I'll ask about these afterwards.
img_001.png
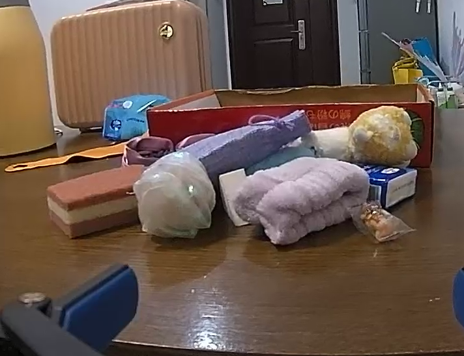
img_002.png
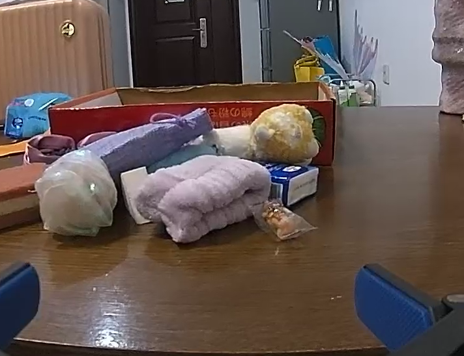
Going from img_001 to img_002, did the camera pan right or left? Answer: Right.
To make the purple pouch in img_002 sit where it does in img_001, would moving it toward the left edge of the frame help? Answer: No.
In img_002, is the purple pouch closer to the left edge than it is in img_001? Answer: Yes.
